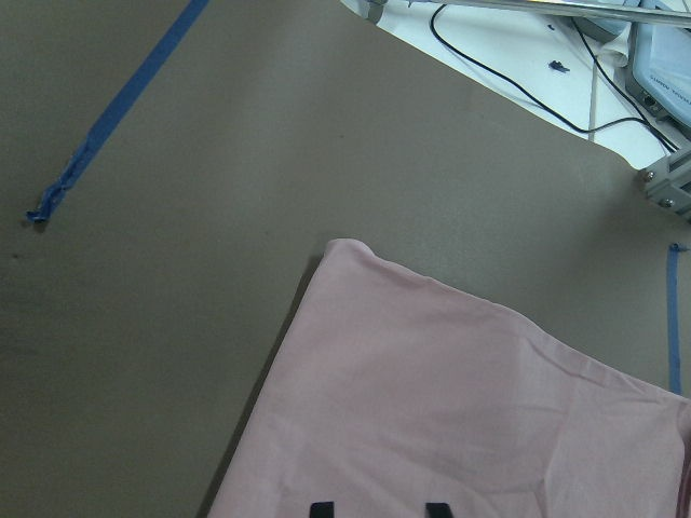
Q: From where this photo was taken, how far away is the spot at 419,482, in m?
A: 0.255 m
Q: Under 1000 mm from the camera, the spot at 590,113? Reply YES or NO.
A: YES
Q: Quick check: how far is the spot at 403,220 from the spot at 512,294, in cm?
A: 8.7 cm
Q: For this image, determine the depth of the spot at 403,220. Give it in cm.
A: 32.1 cm
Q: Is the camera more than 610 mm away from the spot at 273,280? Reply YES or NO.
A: NO
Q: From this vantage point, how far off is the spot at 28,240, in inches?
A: 9.3 in
